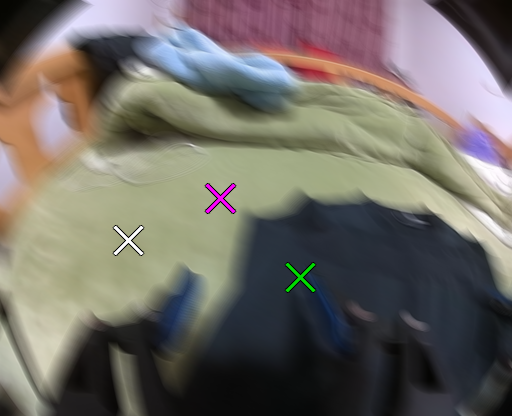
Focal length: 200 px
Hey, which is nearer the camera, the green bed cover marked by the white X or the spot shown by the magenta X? the green bed cover marked by the white X
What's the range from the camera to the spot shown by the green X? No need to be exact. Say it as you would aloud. sixteen centimetres
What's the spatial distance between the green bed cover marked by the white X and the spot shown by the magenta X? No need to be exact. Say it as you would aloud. fourteen centimetres
